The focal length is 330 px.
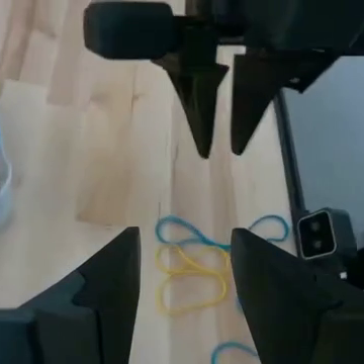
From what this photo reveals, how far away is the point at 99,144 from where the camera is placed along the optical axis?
0.33 m

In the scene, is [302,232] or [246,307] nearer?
[246,307]

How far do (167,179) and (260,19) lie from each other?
0.618 ft

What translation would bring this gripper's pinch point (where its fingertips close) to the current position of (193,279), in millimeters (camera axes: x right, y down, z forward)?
(8, 69, 192)

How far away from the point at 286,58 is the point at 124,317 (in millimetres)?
182

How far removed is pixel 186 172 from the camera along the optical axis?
0.35m

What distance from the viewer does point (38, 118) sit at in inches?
12.36

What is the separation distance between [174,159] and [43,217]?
144 millimetres

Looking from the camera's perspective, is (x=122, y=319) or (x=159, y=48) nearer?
(x=122, y=319)

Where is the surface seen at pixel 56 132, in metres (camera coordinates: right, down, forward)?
(-0.124, -0.048, 0.314)

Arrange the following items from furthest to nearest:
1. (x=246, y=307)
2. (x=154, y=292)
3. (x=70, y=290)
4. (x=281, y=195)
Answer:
1. (x=281, y=195)
2. (x=154, y=292)
3. (x=246, y=307)
4. (x=70, y=290)

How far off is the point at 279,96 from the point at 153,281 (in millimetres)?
299

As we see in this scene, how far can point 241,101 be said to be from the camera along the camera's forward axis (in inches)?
9.51

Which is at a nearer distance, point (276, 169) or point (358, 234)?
point (276, 169)

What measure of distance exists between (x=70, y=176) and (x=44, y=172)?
2.3cm

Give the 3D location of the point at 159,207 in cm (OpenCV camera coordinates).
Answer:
(-2.2, 2.5, 32.0)

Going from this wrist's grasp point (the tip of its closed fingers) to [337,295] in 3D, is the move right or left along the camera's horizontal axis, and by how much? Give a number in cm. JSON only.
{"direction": "right", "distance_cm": 2.8}

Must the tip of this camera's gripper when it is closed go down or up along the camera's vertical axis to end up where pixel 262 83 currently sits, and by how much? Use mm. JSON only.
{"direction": "up", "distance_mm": 86}

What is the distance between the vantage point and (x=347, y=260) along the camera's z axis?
1.018 ft

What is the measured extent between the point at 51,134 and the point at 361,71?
2162mm

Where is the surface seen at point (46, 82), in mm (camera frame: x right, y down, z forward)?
(-142, -105, 334)

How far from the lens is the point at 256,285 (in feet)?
0.28

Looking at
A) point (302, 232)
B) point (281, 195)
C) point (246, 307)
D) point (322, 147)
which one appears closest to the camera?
point (246, 307)

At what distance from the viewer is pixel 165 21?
167mm

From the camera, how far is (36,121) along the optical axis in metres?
0.31

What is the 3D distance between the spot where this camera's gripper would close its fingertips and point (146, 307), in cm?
19.1

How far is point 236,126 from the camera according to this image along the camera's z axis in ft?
0.82
